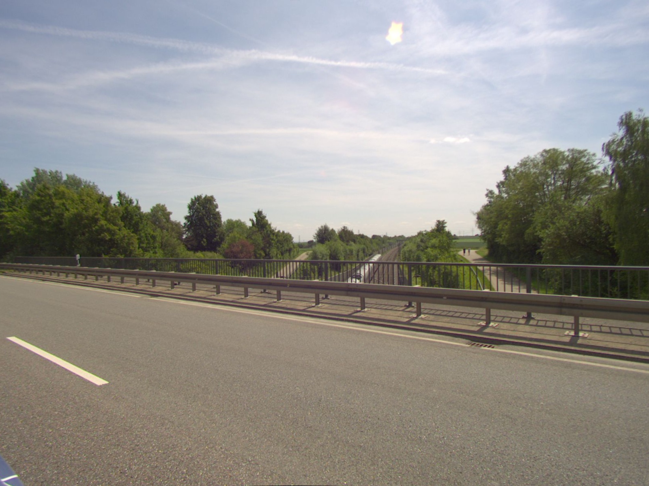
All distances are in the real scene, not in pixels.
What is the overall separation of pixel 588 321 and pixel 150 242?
32992 millimetres

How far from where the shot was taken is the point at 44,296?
43.2 ft

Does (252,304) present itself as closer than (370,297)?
No

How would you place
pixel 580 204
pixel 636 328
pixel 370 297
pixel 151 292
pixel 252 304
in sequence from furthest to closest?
pixel 580 204 > pixel 151 292 > pixel 252 304 > pixel 370 297 > pixel 636 328

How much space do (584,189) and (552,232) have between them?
18.2 metres

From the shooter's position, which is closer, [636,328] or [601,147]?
[636,328]

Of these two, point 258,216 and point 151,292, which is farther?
point 258,216

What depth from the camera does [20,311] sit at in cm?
978

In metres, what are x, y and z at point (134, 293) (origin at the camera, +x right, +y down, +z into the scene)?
(-6.76, 1.75, 13.96)

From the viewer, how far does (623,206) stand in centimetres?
3090

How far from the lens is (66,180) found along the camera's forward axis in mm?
44074

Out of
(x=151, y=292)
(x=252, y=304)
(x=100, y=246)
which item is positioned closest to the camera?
(x=252, y=304)

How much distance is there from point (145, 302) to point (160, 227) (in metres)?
61.0

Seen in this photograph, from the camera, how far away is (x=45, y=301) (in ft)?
38.6

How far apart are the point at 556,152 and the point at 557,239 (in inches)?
1135

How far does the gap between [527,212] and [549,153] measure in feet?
34.5

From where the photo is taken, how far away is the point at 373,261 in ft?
32.7

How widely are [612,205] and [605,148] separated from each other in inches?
197

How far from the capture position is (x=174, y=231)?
186 feet

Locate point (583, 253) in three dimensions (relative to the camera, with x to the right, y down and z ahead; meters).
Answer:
(21.96, 0.89, 36.02)

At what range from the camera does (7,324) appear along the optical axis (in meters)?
7.81

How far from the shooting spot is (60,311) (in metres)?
9.75

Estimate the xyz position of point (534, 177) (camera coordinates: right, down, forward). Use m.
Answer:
(27.24, -8.24, 54.74)
